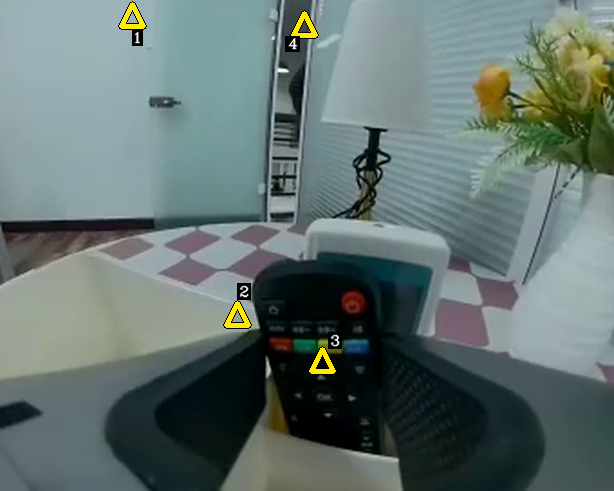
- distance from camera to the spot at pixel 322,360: 0.100 meters
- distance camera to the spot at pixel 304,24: 1.723 meters
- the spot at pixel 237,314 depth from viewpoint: 0.159 meters
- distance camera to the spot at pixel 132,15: 1.350 meters
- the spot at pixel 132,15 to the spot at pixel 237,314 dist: 2.365 meters
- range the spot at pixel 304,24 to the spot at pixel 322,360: 2.406 meters
